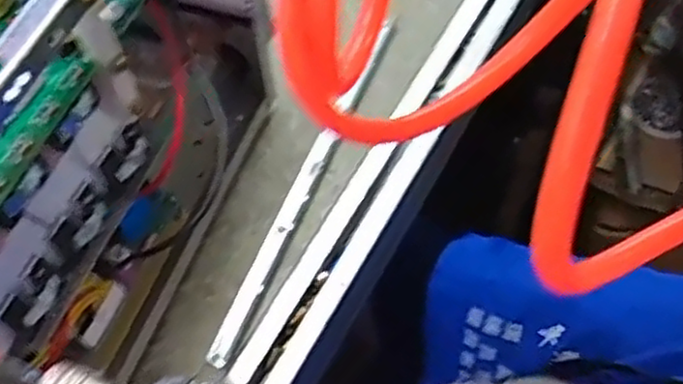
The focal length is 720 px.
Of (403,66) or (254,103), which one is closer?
(254,103)

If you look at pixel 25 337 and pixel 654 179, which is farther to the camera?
pixel 654 179

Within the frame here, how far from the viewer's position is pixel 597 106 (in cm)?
15.2

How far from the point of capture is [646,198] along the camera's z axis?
3.185 feet

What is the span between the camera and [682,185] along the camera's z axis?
3.210 ft

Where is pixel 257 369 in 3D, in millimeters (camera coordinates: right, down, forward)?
(-53, 112, 455)

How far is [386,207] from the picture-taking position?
504mm

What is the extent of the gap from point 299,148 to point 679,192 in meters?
0.647

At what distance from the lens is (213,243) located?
0.507m

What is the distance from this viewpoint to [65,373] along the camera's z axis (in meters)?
0.217

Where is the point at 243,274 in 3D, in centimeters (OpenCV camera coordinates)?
(-6.7, 5.6, 49.2)

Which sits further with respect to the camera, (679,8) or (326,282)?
(679,8)

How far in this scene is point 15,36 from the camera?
0.971ft

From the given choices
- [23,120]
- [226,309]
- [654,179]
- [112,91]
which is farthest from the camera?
[654,179]

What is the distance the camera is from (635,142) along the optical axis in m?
0.997

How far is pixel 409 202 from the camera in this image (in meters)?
0.510

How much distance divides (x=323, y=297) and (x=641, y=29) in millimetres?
805

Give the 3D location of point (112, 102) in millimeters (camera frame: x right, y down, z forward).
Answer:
(-120, -47, 375)

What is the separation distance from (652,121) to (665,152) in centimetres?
4.5

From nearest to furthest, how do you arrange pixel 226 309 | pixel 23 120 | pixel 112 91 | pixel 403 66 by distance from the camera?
pixel 23 120
pixel 112 91
pixel 226 309
pixel 403 66

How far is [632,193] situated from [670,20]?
0.886 ft

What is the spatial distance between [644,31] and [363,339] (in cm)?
71.7

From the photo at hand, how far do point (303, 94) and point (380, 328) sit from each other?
463mm
